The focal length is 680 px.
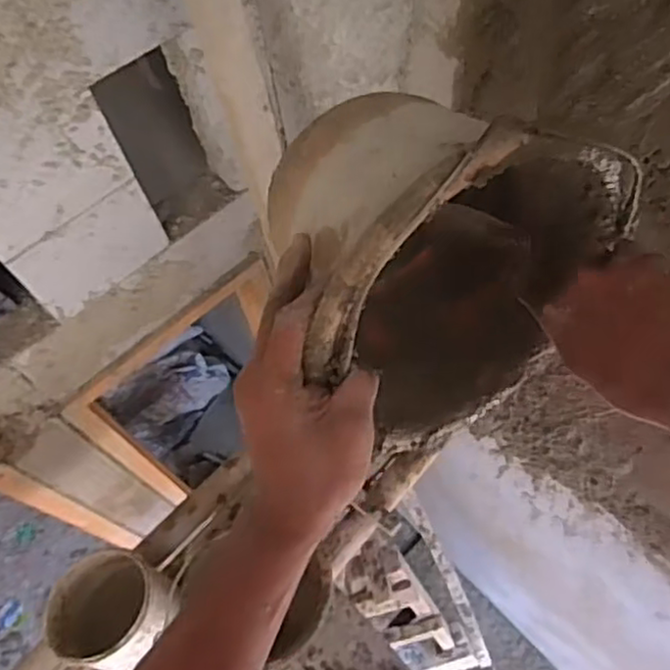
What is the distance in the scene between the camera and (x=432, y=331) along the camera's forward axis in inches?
22.02

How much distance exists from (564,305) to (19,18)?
2.575ft

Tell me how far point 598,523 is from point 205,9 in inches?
46.35

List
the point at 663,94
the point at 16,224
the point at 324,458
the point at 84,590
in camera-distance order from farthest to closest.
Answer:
the point at 84,590 > the point at 16,224 > the point at 663,94 > the point at 324,458

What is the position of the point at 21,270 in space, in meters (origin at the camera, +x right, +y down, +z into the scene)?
(-0.481, -0.107, 1.143)

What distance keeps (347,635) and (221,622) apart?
1056 millimetres

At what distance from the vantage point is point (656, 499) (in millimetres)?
1094

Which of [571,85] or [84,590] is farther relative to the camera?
[84,590]

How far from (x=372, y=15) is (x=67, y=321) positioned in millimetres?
789

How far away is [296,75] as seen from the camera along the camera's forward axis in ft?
3.683

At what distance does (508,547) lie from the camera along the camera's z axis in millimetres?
2093

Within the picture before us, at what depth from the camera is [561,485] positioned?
138.3 centimetres

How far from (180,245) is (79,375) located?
0.318m

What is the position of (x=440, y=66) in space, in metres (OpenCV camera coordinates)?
(0.121, -0.310, 0.748)

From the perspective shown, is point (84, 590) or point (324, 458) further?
point (84, 590)

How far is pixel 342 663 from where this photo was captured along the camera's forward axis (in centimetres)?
132.7

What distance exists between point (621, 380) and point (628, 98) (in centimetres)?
34.9

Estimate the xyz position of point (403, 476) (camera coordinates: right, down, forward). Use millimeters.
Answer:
(157, 303, 1521)

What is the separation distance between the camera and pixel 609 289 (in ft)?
1.127

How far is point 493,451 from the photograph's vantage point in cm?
157.3

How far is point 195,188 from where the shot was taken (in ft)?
4.385

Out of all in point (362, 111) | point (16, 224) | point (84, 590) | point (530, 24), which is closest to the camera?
point (362, 111)
